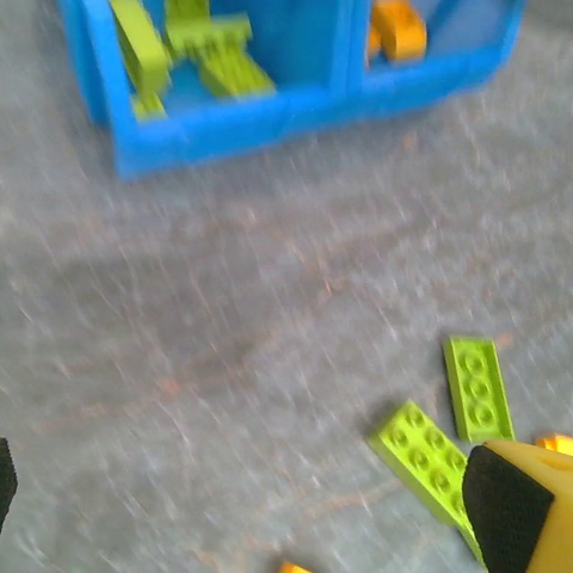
Q: From the viewpoint of someone standing in front of the camera but facing away from the lens, on which side, left or right, does the lime green brick at x=188, y=36 sit relative to the orange lego at x=400, y=26?
A: left
Q: If the photo is trimmed a little at a time from the bottom, which of the lime green lego at x=480, y=402 or the lime green brick at x=188, y=36 gets cut off first?
A: the lime green lego
Q: If the image were flipped vertically, which would be further left, the lime green brick at x=188, y=36 or the orange lego at x=400, y=26?
A: the lime green brick
Q: If a pan meant to centre the lime green lego at x=480, y=402 went the wrong way, which edge of the view would the lime green lego at x=480, y=402 drift toward, right or left?
A: right
